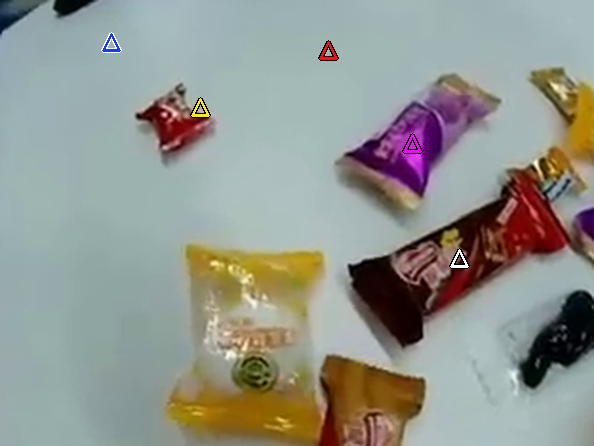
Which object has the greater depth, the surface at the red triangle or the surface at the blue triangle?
The surface at the blue triangle is further away.
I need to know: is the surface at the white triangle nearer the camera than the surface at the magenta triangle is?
yes
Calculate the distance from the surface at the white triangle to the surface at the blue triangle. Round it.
Estimated: 31 cm.
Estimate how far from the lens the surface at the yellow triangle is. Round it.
It's about 22 cm away.
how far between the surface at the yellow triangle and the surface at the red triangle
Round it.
That's roughly 8 cm.
